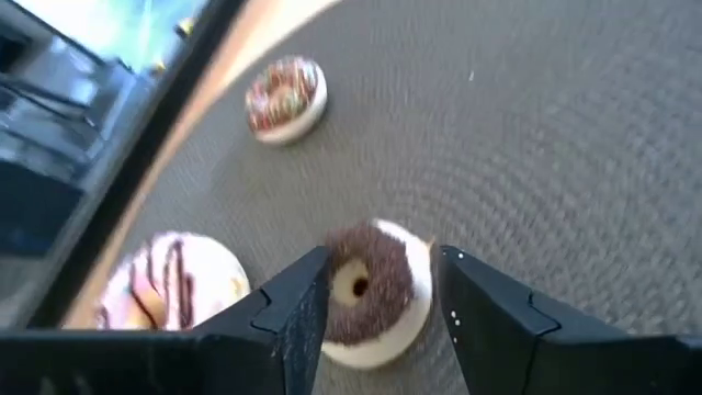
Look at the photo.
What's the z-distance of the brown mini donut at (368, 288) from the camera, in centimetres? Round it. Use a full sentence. From the lens, the brown mini donut at (368, 288) is about 12 centimeters away.
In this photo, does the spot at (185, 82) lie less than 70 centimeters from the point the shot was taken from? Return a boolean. True
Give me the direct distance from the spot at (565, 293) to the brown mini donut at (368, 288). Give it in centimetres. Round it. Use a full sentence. From the spot at (565, 293) to the brown mini donut at (368, 288) it is 6 centimeters.
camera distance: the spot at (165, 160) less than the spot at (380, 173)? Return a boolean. False
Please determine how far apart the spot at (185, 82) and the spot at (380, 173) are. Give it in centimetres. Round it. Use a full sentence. The distance from the spot at (185, 82) to the spot at (380, 173) is 20 centimeters.
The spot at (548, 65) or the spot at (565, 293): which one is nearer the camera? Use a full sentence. For the spot at (548, 65) versus the spot at (565, 293), closer to the camera is the spot at (565, 293).
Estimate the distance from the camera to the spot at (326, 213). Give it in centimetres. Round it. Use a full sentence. Along the camera's viewing axis, the spot at (326, 213) is 18 centimeters out.
